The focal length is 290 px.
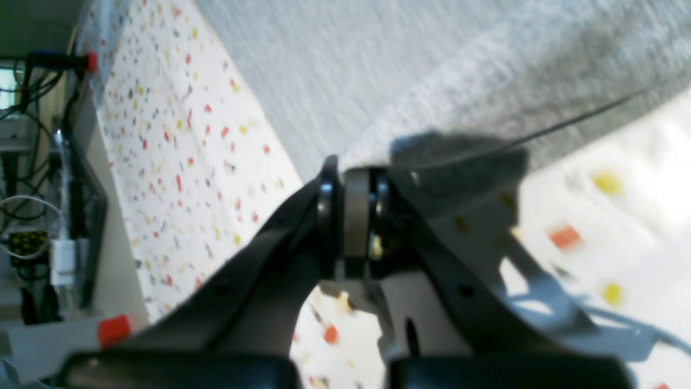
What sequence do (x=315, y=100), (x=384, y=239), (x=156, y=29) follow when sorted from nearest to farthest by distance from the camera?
(x=384, y=239)
(x=315, y=100)
(x=156, y=29)

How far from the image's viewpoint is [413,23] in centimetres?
14.6

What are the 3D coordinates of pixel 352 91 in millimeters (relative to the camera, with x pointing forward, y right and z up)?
(172, 1, 62)

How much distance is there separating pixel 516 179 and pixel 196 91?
285 mm

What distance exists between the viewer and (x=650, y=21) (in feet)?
0.307

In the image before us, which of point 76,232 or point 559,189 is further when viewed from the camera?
point 76,232

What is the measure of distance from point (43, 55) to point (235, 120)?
1.616 feet

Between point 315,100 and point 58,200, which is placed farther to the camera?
point 58,200

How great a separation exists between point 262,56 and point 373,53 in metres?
0.103

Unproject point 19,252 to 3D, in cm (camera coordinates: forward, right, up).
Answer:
(59.8, -69.3, -11.5)

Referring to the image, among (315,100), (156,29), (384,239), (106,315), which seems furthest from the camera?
(106,315)

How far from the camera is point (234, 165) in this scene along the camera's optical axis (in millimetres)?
246

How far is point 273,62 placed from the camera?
212mm

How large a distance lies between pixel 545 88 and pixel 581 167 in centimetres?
3.3

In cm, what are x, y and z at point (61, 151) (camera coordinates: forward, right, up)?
(53.6, -53.7, 8.6)

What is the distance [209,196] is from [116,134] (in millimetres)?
274

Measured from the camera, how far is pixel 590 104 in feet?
0.348

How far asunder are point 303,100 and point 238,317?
0.165m

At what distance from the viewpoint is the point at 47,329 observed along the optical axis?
41.2 cm

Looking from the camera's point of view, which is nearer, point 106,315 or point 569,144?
point 569,144

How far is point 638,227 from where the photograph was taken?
99 millimetres

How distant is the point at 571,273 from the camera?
112 mm

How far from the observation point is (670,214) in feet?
0.310
